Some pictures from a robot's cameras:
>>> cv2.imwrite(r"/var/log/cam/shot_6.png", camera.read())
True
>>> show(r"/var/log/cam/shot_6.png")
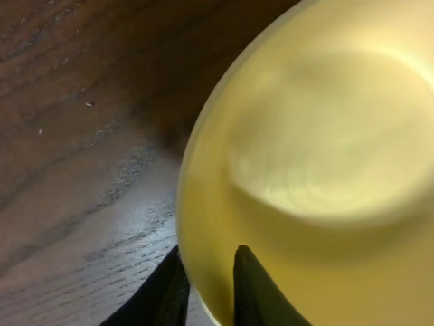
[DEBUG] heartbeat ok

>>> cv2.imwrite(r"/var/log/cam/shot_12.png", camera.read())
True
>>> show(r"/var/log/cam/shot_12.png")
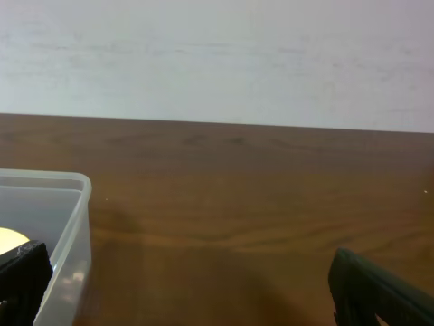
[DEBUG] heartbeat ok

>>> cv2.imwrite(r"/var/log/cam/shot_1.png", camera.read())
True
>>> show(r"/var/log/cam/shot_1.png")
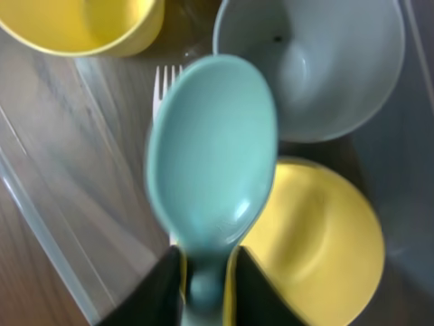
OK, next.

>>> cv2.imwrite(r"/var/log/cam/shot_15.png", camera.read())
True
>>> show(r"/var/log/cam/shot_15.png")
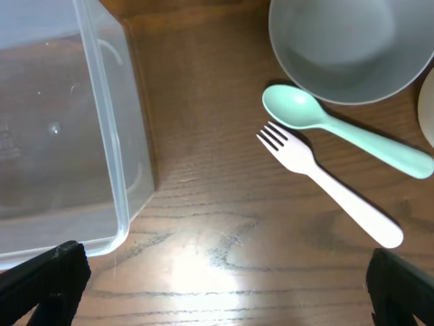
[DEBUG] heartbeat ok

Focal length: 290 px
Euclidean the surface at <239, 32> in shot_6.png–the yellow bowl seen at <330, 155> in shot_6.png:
5.5 centimetres
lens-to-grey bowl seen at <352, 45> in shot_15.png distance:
24.5 centimetres
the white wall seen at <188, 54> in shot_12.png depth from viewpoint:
53.0 centimetres
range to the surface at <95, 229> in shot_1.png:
23.1 centimetres
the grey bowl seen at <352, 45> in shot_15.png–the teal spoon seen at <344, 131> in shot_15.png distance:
7.3 centimetres
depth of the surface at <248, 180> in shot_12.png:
44.5 centimetres
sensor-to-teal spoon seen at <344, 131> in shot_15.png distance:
24.7 centimetres
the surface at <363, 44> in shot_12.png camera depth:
54.6 centimetres
